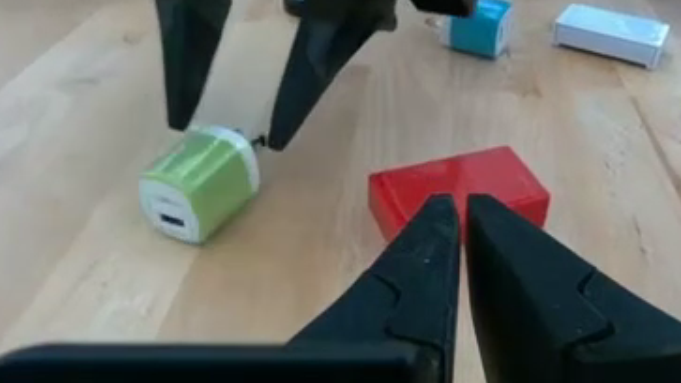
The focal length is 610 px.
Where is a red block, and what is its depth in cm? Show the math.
Position in the image: (492, 173)
Edges: (369, 204), (541, 184)
Apparent span = sqrt((541 - 369)^2 + (204 - 184)^2) = 173 px
True span ≈ 6.6 cm
Distance = focal length * true span / apparent span = 610 * 6.6 / 173 = 23.3 cm
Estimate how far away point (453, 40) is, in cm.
35.4
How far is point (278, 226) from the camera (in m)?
0.23
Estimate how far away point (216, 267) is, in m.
0.21
